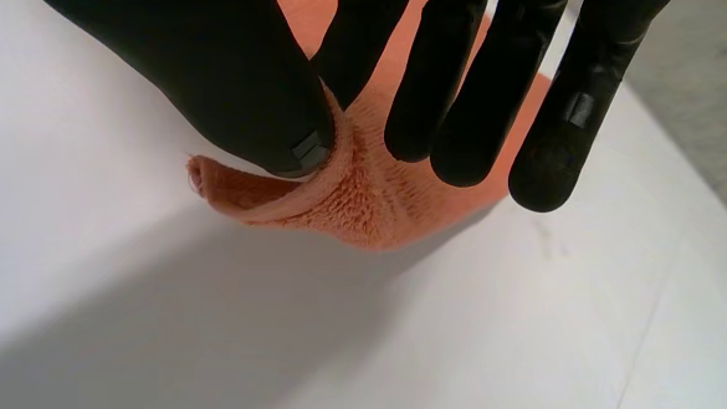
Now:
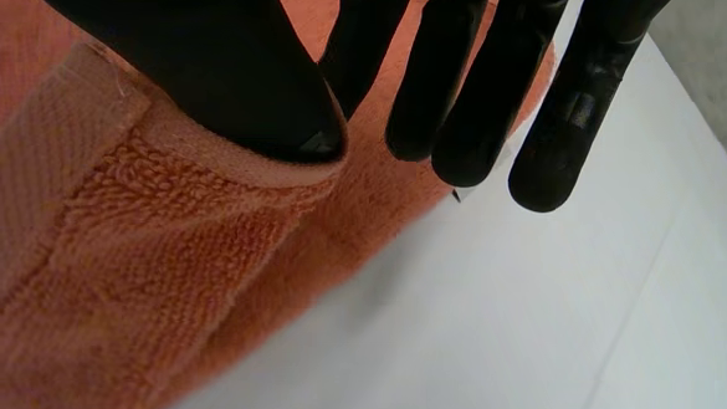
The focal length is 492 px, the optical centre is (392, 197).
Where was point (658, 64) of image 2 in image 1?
[643, 119]
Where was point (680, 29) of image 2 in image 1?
[661, 85]
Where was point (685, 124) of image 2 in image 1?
[675, 175]
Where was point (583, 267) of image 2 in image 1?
[584, 323]
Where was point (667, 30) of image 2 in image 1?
[649, 85]
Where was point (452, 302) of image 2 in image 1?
[460, 365]
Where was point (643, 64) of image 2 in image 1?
[629, 120]
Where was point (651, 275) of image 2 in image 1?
[653, 326]
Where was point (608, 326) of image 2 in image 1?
[613, 380]
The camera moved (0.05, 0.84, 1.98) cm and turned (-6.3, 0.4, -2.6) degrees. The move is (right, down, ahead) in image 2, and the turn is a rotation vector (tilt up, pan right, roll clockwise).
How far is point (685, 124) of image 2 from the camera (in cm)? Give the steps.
Same point in image 1: (675, 175)
Lens distortion: small
Without the rotation = (675, 175) rotated by (6.3, -0.4, 2.6) degrees = (675, 133)
Shift in x = 675 − 685 = -10 px
Pixels from centre = 675 − 392 = 283 px
Depth = (focal length × move right − pixels from centre × move ahead) ÷ shift = (492 × 0.05 − 283 × 1.98) ÷ (-10) = (24.6 − 560.34) ÷ (-10) = -535.74 ÷ (-10) = 53.6 cm
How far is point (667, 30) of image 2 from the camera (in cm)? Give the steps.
Same point in image 1: (649, 85)
Lens distortion: small
Without the rotation = (649, 85) rotated by (6.3, -0.4, 2.6) degrees = (659, 39)
Shift in y = 39 − 30 = 9 px, too small to triangulate
Depth by eye ≈ 58.8 cm
